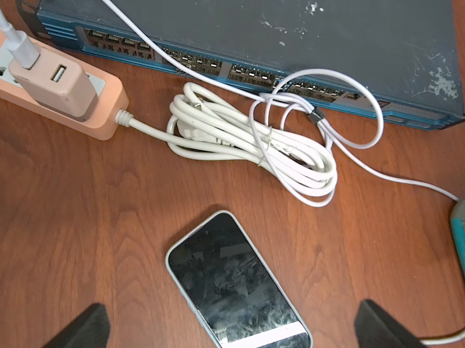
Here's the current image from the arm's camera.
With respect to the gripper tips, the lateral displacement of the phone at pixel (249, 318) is 1.2 centimetres right.
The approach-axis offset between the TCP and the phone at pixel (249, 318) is 8.6 centimetres.
